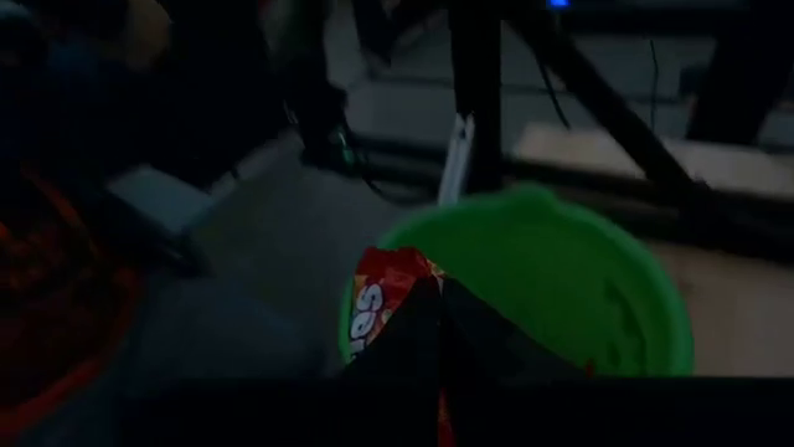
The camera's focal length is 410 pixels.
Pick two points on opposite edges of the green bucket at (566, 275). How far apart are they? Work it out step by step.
Real size: about 14.4 cm
Opposite edges: (452, 207), (691, 353)
Size in pixels = sqrt((691 - 452)^2 + (353 - 207)^2) = 280 px
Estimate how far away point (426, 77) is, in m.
2.923
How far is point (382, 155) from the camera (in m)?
0.557
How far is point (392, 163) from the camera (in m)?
0.540
